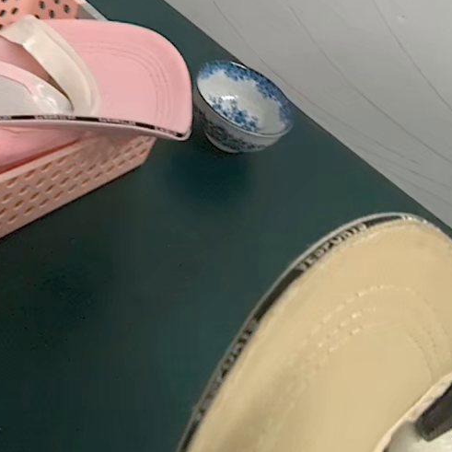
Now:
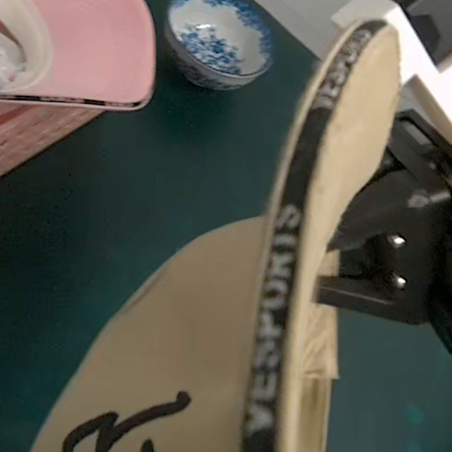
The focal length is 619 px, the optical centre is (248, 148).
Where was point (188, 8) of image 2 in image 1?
[213, 81]
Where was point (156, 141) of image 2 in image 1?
[182, 198]
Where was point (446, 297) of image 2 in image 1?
moved
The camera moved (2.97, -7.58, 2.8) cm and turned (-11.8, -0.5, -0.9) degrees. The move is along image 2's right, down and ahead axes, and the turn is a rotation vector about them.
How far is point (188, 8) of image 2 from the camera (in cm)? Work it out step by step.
In image 1: (213, 81)
Lens distortion: small, but non-square pixels can throw off triangulation
Depth by eye ≈ 63.7 cm
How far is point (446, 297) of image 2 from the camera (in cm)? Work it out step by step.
In image 1: it moved, so can't triangulate
Depth by eye ≈ 26.7 cm
